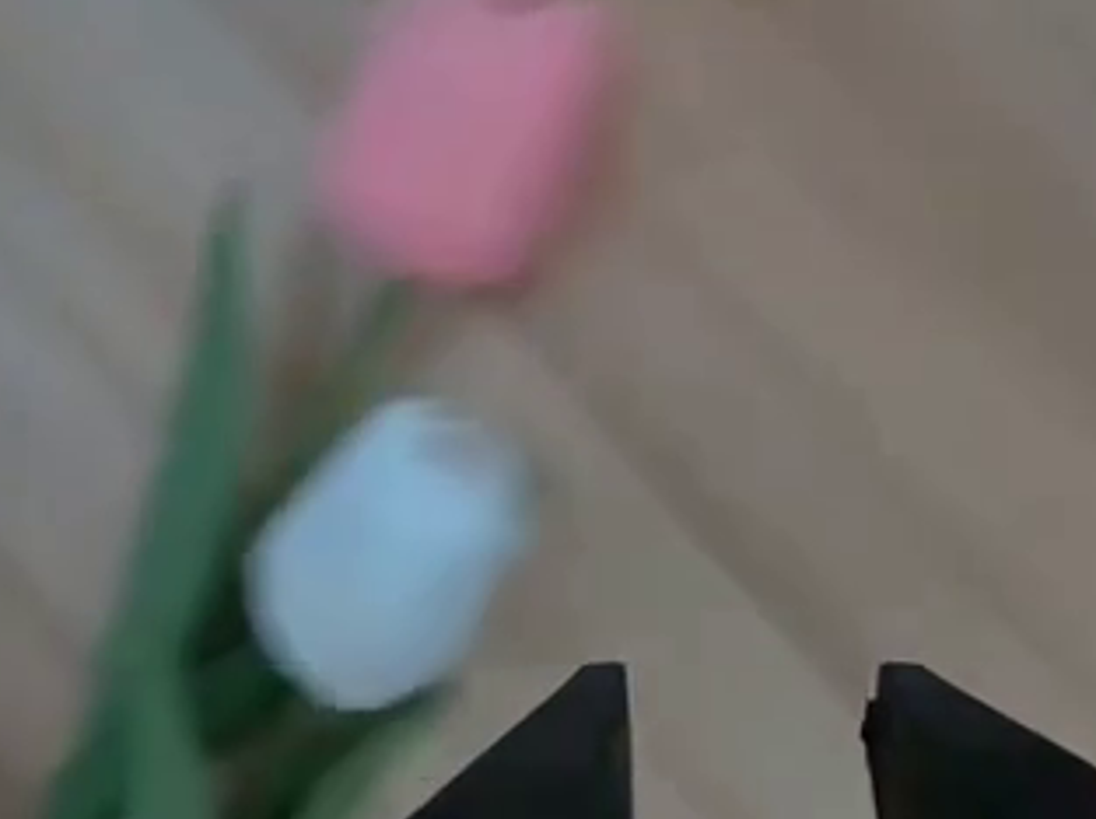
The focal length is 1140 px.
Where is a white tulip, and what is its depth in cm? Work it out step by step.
Pixel: (376, 554)
Edge pixels: (289, 678), (497, 436)
Span in the image = √((497 − 289)² + (678 − 436)²) = 319 px
Real span ≈ 5.0 cm
Distance = focal length × real span / span in the image = 1140 × 5.0 / 319 = 17.9 cm
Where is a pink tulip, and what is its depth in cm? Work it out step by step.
Pixel: (460, 120)
Edge pixels: (351, 88), (592, 173)
Span in the image = √((592 − 351)² + (173 − 88)²) = 256 px
Real span ≈ 3.9 cm
Distance = focal length × real span / span in the image = 1140 × 3.9 / 256 = 17.4 cm
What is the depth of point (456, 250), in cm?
17.0
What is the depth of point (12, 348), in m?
0.193
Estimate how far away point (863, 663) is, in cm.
18.9
